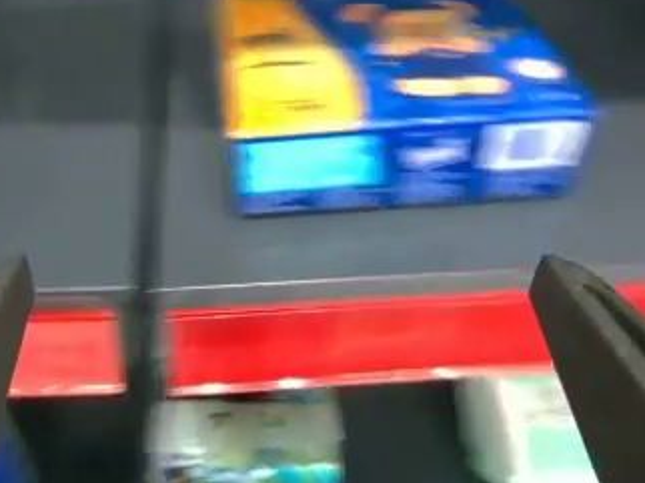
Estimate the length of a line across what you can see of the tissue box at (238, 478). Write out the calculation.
Actual size ~ 14.1 cm
Opposite edges: (151, 478), (341, 478)
Size in the image = 341 - 151 = 190 px
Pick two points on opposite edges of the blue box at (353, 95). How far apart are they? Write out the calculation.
Actual size ~ 16.4 cm
Opposite edges: (222, 103), (578, 82)
Size in the image = sqrt((578 - 222)**2 + (103 - 82)**2) = 357 px
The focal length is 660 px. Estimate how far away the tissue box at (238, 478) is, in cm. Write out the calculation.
Depth = focal length * actual size / size in the image = 660 * 14.1 / 190 = 49.0 cm
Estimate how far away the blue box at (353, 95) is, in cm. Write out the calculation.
Depth = focal length * actual size / size in the image = 660 * 16.4 / 357 = 30.3 cm
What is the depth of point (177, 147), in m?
0.360
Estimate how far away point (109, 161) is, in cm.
35.2
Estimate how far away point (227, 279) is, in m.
0.291
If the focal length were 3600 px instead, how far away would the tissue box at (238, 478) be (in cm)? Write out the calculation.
Depth = focal length * actual size / size in the image = 3600 * 14.1 / 190 = 267.2 cm
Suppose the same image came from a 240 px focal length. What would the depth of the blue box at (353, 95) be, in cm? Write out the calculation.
Depth = focal length * actual size / size in the image = 240 * 16.4 / 357 = 11.0 cm
